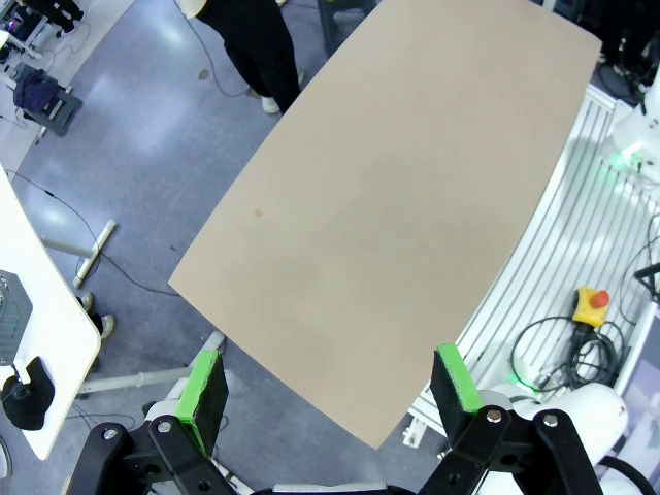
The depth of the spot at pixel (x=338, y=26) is 1.9 meters.
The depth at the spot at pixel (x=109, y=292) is 1.9 meters.
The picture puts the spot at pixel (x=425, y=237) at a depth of 0.7 meters.
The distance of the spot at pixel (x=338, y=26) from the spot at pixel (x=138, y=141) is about 1.4 meters.
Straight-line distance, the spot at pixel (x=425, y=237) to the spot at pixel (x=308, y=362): 0.3 meters.
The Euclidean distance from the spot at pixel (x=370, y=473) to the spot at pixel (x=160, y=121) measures 2.3 meters.
